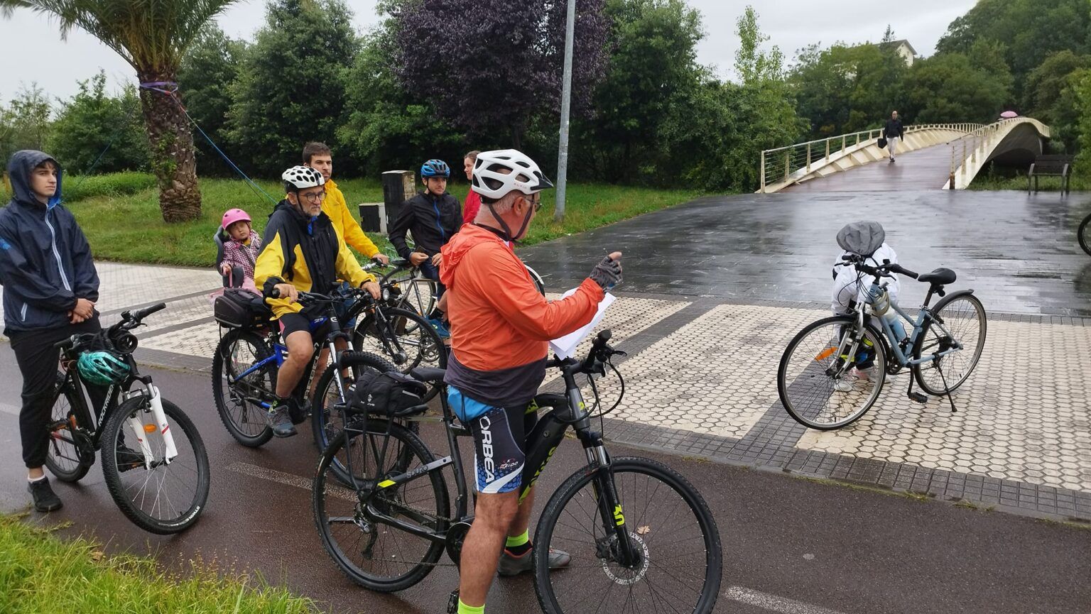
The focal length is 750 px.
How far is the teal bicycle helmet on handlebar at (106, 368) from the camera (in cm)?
400.8
